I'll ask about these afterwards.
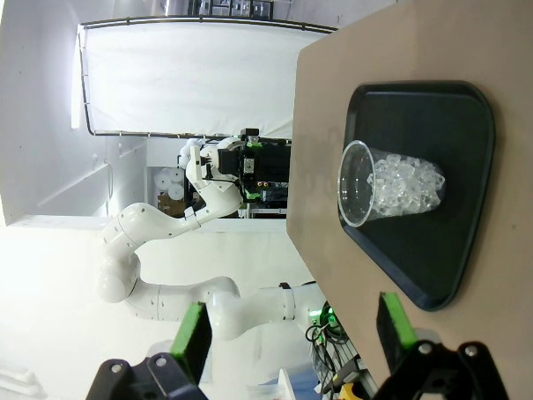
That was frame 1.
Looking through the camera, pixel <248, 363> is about 217 centimetres away.
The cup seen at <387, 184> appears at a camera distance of 31 centimetres.
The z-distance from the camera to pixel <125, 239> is 76 centimetres.
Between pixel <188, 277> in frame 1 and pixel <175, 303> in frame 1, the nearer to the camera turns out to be pixel <175, 303> in frame 1.
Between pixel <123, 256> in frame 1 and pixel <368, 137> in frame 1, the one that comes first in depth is pixel <368, 137> in frame 1.
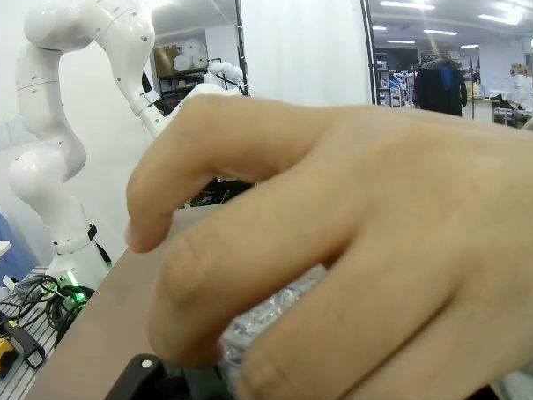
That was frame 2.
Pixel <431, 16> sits 469 centimetres from the camera.
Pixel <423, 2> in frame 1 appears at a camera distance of 33 centimetres.
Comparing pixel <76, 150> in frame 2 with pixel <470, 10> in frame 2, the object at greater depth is pixel <470, 10> in frame 2.
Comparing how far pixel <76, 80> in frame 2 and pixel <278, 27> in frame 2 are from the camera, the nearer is pixel <76, 80> in frame 2.
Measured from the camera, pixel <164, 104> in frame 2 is 62 centimetres away.
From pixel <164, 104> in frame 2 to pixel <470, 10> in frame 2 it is 623 centimetres.
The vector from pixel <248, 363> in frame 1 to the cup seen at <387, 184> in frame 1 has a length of 226 centimetres.
